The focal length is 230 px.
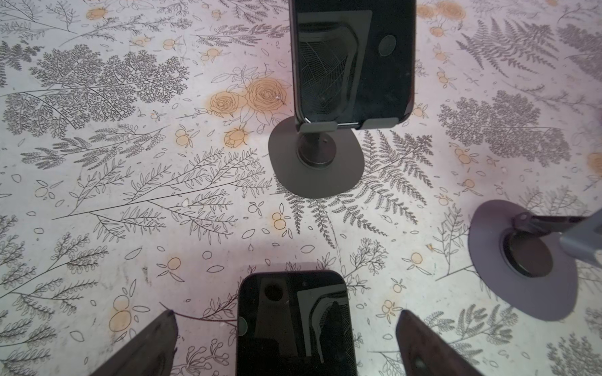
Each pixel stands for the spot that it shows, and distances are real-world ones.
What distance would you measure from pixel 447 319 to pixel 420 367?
0.327 feet

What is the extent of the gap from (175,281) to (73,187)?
0.347 ft

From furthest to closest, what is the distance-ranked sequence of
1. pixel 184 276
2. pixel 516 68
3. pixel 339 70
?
pixel 516 68 → pixel 184 276 → pixel 339 70

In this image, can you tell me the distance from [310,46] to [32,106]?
9.54 inches

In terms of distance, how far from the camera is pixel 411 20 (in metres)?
0.127

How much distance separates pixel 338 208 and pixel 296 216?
0.033m

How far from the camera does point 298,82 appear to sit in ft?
0.397

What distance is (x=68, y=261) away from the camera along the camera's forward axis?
140mm

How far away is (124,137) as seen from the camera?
181 millimetres

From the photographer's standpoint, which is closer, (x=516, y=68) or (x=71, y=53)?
(x=71, y=53)

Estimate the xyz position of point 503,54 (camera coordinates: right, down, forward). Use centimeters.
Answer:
(23.4, -14.5, 27.6)

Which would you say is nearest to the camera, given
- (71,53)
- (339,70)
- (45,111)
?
(339,70)

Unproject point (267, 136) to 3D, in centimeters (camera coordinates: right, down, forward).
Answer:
(-3.0, -4.2, 19.7)

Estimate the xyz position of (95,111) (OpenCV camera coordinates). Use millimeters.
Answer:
(-178, -62, 187)

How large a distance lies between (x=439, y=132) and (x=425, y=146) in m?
0.024

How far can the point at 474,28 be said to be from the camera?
29.1 cm

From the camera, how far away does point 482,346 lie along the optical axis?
151 mm

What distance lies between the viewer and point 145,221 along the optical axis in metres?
0.156

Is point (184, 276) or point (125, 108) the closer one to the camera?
point (184, 276)

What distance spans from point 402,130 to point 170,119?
0.209 meters

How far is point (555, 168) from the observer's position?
216 millimetres

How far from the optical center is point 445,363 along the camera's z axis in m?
0.064
